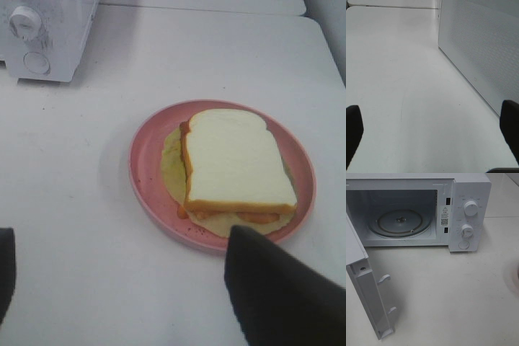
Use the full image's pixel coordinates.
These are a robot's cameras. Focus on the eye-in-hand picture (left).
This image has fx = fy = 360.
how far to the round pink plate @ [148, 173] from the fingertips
31.4 centimetres
